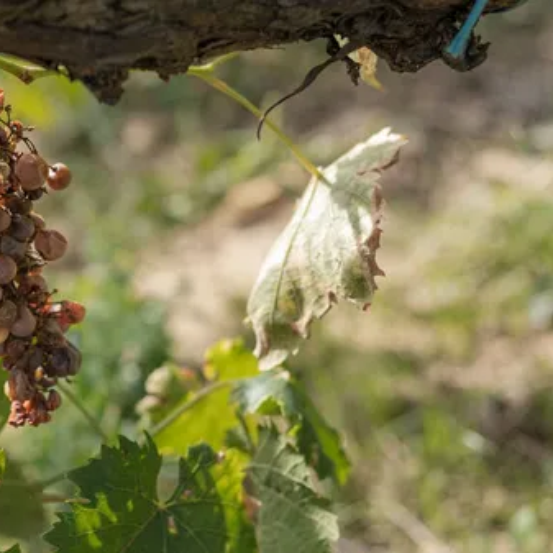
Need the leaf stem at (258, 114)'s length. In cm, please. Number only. 6.9
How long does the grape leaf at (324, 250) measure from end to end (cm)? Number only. 11.0
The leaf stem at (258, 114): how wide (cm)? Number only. 0.3
